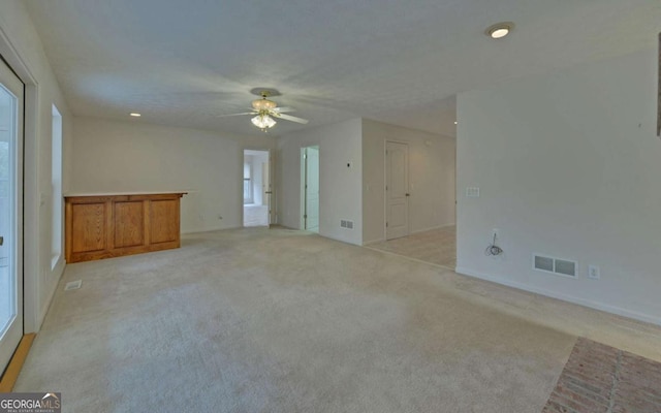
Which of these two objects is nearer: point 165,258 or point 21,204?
point 21,204

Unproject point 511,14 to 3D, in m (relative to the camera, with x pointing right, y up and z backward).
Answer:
(1.29, 1.36, -2.07)

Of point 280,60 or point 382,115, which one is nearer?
point 280,60

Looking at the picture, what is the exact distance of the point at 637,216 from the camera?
2.66 meters

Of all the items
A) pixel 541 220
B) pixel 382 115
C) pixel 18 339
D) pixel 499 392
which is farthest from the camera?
pixel 382 115

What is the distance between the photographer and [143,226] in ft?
15.8

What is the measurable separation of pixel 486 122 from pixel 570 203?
1295 mm

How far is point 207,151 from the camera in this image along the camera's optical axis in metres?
6.84

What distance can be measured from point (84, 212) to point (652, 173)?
674cm

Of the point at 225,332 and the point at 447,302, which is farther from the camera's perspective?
the point at 447,302

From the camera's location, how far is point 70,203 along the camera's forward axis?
4148 mm

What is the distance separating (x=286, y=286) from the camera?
334cm

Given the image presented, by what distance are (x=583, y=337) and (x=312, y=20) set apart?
3.24 meters

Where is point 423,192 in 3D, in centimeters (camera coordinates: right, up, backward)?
(222, 33, -689)

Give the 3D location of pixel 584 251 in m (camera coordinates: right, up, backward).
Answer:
(2.58, -0.46, -2.95)

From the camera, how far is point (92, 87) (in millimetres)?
3750

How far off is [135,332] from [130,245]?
9.76ft

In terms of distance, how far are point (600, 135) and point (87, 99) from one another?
6.48 m

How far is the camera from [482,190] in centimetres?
368

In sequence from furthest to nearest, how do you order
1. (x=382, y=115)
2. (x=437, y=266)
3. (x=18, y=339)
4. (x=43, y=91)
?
(x=382, y=115) → (x=437, y=266) → (x=43, y=91) → (x=18, y=339)

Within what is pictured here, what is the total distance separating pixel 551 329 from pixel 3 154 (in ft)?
14.5

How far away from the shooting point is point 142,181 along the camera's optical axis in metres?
6.13

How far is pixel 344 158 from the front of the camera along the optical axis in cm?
578
